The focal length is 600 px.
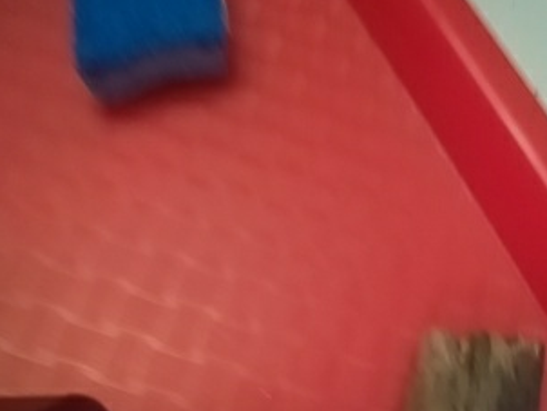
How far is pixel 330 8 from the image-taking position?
0.140m

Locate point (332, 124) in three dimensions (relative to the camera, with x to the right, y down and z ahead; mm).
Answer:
(12, -18, 129)

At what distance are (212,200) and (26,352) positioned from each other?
0.140ft

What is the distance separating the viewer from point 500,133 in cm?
11.2

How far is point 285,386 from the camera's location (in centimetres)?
10.6

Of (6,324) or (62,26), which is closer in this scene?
(6,324)

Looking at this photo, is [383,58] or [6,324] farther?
[383,58]

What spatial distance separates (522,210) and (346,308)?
1.56 inches

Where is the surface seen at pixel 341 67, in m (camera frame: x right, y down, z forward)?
(0.015, -0.031, 0.134)

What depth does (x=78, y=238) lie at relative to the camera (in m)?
0.114

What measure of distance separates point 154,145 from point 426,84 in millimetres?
58

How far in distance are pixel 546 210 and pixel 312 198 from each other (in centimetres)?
4.6

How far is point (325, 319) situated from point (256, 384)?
0.057ft

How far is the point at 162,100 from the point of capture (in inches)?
5.00

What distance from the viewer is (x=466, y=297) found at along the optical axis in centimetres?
11.5

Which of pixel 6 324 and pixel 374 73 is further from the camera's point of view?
pixel 374 73

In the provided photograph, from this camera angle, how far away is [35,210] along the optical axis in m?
0.115

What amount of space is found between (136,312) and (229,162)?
35 mm

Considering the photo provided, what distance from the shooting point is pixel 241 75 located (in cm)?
13.1

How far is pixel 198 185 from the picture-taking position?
121 mm

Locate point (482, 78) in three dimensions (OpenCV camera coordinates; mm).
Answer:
(41, -25, 115)
